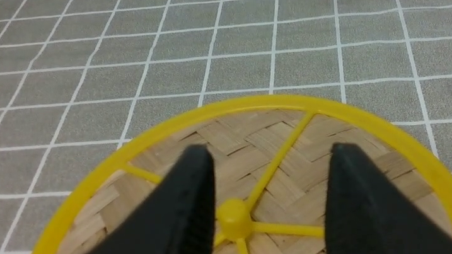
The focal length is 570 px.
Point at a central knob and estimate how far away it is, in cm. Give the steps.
Pixel: (234, 219)
Edge pixels: (228, 200), (241, 238)
Span in pixels = √((241 − 228)² + (238 − 200)²) = 40 px
Real span ≈ 1.7 cm
Depth = focal length × real span / span in pixels = 570 × 1.7 / 40 = 24.2 cm
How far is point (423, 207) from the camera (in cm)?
26.4
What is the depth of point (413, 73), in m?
0.364
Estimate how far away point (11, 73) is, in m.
0.430
